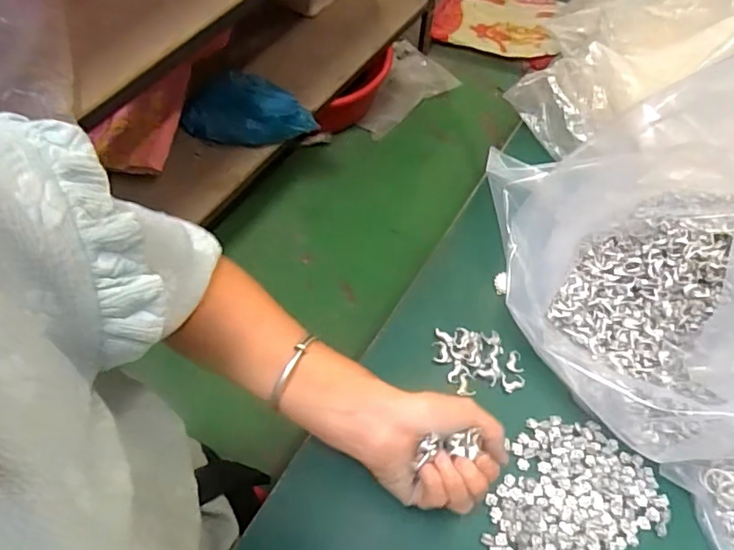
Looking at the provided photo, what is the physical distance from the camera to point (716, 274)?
0.47 meters

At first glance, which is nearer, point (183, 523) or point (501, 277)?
point (183, 523)

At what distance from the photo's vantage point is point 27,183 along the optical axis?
22.9cm

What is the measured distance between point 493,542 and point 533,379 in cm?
13.6

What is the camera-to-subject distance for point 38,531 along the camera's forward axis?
0.21m

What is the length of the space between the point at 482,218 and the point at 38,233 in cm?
41.3

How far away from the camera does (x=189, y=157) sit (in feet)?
4.12

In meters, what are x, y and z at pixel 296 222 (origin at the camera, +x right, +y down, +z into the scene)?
(-0.186, -0.138, 1.429)

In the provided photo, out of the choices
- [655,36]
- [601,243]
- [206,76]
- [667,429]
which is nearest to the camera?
[667,429]

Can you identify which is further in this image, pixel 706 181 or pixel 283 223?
pixel 283 223

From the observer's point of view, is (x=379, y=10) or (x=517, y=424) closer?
(x=517, y=424)

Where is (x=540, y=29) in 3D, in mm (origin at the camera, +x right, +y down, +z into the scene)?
(543, -768, 1697)

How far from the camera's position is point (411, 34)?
1631 mm

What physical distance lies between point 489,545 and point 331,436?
0.15 m

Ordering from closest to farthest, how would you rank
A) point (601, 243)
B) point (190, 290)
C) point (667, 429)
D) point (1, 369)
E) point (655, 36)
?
point (1, 369) < point (190, 290) < point (667, 429) < point (601, 243) < point (655, 36)

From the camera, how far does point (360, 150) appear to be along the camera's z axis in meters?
1.53

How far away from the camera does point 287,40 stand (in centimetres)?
147.6

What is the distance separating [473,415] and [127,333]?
228 mm

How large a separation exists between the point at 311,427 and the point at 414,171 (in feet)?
3.97

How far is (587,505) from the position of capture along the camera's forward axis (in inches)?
16.50

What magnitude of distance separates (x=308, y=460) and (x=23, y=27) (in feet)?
2.66

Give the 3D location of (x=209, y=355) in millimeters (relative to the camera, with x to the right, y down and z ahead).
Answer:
(-116, 59, 397)

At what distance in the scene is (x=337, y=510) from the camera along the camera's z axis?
41.0 cm
